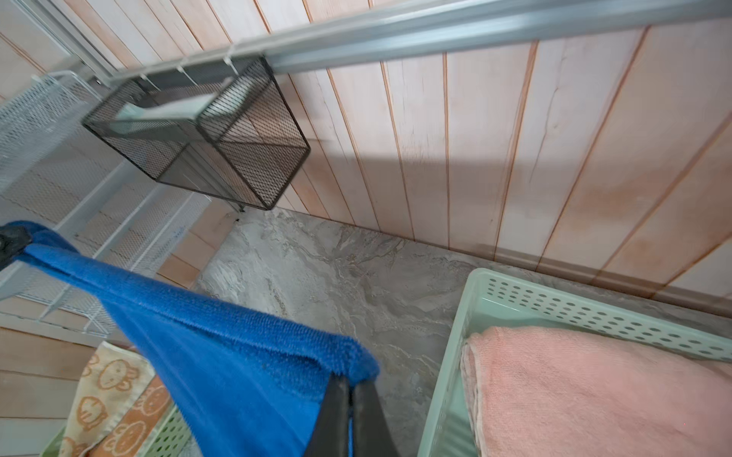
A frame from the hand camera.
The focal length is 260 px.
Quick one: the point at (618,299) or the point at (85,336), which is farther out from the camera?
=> point at (85,336)
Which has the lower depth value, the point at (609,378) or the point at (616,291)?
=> point at (609,378)
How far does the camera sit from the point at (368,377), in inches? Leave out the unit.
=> 3.2
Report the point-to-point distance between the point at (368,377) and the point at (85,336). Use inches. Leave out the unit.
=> 31.2
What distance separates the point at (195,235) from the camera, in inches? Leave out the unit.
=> 28.8
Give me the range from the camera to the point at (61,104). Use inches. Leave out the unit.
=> 17.4
